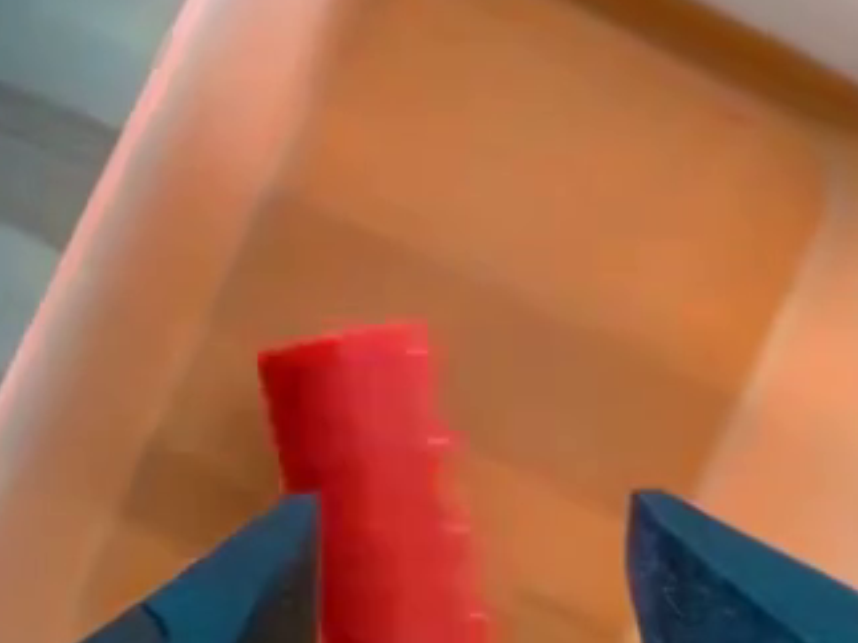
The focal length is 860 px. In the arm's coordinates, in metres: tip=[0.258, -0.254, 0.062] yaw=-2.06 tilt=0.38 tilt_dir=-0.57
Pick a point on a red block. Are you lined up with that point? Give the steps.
Red block: at (381, 516)
Where the gripper would land: (454, 493)
Gap right in the picture ≈ -0.012 m
Gap up in the picture ≈ -0.003 m
Picture right, in the arm's axes = (cos(yaw), sin(yaw)) = (cos(-2.06), sin(-2.06)) = (-0.470, -0.883)
Picture up, in the arm's axes = (-sin(yaw), cos(yaw)) = (0.883, -0.470)
Move = gap right × picture right + gap up × picture up = -0.012 × (-0.470, -0.883) + (-0.003) × (0.883, -0.470) = (0.003, 0.012) m
Goal = tip + move = (0.258, -0.254) + (0.003, 0.012) = (0.261, -0.242) m
Distance to move = √(0.003² + 0.012²) = 0.012 m
Lined up (within 0.02 m)? 0.012 < 0.02, so yes
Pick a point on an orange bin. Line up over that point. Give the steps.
Orange bin: at (731, 248)
Where the gripper would land: (454, 493)
Gap right in the picture ≈ 0.061 m
Gap up in the picture ≈ 0.049 m
Picture right, in the arm's axes = (cos(yaw), sin(yaw)) = (cos(-2.06), sin(-2.06)) = (-0.470, -0.883)
Picture up, in the arm's axes = (-sin(yaw), cos(yaw)) = (0.883, -0.470)
Move = gap right × picture right + gap up × picture up = 0.061 × (-0.470, -0.883) + 0.049 × (0.883, -0.470) = (0.015, -0.077) m
Goal = tip + move = (0.258, -0.254) + (0.015, -0.077) = (0.273, -0.331) m
Distance to move = √(0.015² + (-0.077)²) = 0.078 m
Lined up already (within 0.02 m)? 0.078 ≥ 0.02, so no
